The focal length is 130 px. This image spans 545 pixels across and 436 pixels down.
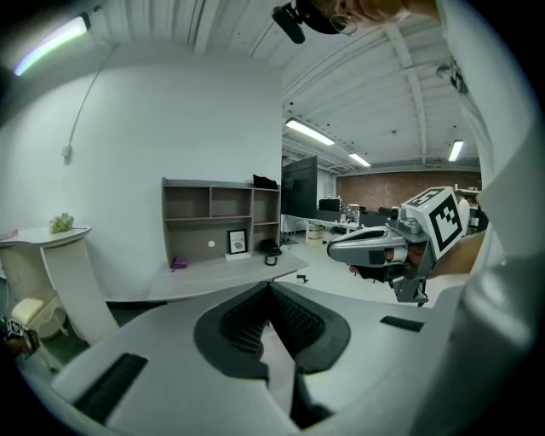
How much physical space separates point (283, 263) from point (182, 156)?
1084 mm

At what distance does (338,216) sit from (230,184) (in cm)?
244.9

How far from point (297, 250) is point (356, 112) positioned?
3.164m

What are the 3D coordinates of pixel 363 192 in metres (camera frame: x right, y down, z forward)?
(3.692, -1.012, 4.428)

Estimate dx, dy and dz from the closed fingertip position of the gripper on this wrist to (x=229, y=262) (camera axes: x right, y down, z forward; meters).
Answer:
(-0.313, 0.286, 0.796)

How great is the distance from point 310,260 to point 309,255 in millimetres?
223

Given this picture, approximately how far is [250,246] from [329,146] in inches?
145.94

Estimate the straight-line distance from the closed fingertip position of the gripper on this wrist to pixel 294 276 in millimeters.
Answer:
876

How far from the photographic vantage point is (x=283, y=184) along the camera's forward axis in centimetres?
166.3

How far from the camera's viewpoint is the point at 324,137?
210.9cm

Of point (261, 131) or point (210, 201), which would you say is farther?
point (261, 131)

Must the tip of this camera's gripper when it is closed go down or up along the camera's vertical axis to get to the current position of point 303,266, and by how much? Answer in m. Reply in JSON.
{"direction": "down", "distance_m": 0.305}

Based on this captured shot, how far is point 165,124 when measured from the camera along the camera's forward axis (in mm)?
661

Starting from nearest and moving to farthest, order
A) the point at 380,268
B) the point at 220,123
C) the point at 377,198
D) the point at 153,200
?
1. the point at 380,268
2. the point at 153,200
3. the point at 220,123
4. the point at 377,198

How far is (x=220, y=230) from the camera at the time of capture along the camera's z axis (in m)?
0.985

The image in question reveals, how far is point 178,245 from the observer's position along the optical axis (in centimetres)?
82.3

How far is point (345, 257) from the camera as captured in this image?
152 millimetres

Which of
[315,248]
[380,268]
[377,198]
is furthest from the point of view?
[377,198]

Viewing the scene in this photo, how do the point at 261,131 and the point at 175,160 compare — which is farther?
the point at 261,131

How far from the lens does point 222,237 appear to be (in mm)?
999

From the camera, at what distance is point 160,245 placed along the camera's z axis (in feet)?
2.506

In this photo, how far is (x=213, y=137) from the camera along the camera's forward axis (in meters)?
0.861

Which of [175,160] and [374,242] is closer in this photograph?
[374,242]

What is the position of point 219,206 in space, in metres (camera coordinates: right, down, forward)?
(-0.395, -0.084, 0.953)

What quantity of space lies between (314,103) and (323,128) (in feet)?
2.846

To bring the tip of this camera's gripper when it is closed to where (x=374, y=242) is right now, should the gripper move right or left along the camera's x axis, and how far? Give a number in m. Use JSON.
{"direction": "right", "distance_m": 0.124}

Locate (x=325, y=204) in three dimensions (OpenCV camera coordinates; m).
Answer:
(1.322, -0.302, 2.926)
